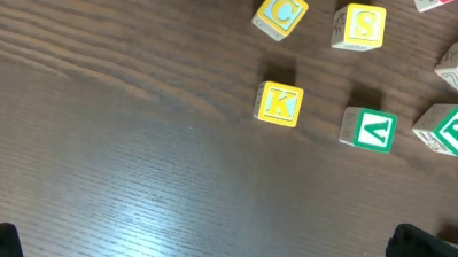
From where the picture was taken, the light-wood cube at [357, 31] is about 28.3 cm away.
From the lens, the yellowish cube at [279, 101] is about 28.5 cm away.
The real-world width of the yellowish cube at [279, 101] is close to 3.4 cm.
